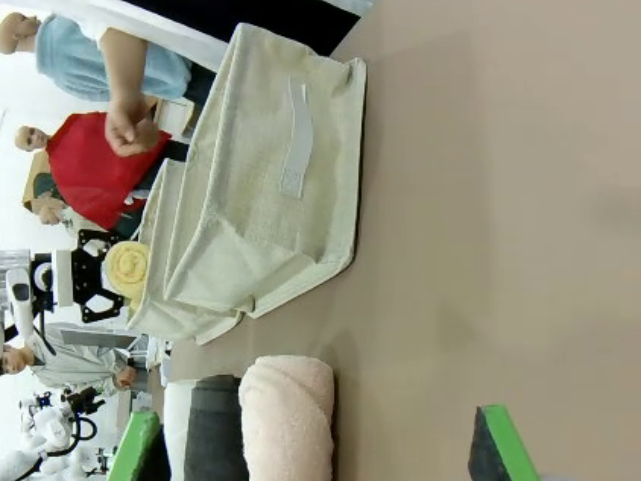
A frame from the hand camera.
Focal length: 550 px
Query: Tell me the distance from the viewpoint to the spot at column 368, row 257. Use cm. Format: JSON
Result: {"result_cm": 44.6}
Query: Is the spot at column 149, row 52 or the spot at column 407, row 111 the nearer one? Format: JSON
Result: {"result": "spot at column 407, row 111"}
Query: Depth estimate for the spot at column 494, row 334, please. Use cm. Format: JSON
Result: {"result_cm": 29.1}
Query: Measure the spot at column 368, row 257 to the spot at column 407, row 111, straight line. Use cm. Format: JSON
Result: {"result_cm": 12.2}
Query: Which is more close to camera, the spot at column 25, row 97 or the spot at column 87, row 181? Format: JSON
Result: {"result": "spot at column 87, row 181"}
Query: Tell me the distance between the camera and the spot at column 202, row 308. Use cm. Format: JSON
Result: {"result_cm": 70.2}
